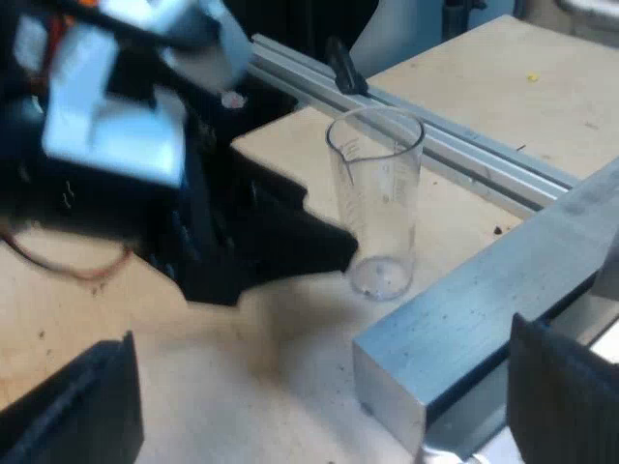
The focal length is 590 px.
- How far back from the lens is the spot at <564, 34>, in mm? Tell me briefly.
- The spot at <564, 34> is at a depth of 624 millimetres.
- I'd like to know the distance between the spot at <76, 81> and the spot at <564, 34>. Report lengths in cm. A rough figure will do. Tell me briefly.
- The distance from the spot at <76, 81> to the spot at <564, 34> is 56 centimetres.
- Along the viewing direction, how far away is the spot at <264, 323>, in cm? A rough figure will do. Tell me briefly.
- The estimated depth of the spot at <264, 323> from the camera is 37 centimetres.
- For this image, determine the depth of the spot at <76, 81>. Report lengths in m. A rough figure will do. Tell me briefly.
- In this image, the depth of the spot at <76, 81> is roughly 0.21 metres.
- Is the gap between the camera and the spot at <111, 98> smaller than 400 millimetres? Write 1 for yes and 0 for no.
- 1
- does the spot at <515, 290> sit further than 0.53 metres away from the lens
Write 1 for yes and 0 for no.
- 0
